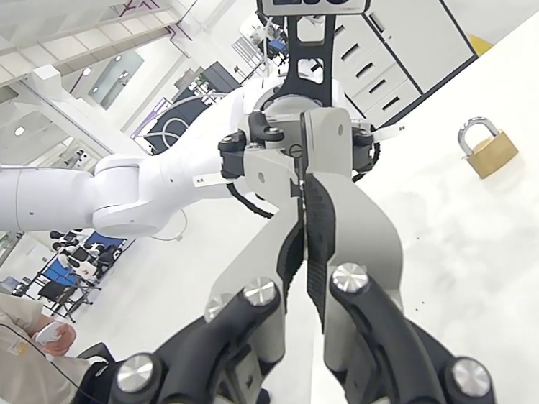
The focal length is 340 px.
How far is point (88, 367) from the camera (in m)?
1.16
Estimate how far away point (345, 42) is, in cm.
196.1
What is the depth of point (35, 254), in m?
5.12
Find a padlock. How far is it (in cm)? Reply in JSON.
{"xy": [496, 149], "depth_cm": 35.0}
